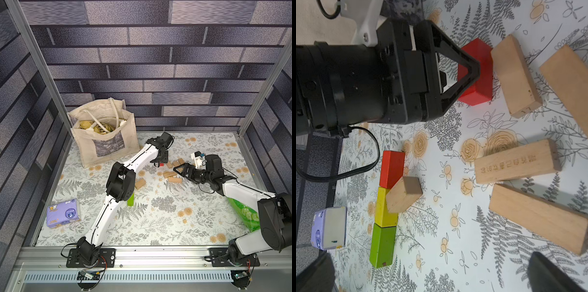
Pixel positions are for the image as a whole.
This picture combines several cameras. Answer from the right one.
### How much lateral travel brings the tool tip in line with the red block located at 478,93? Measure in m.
right by 0.051

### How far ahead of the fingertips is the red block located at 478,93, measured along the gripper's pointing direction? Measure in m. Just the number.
0.149

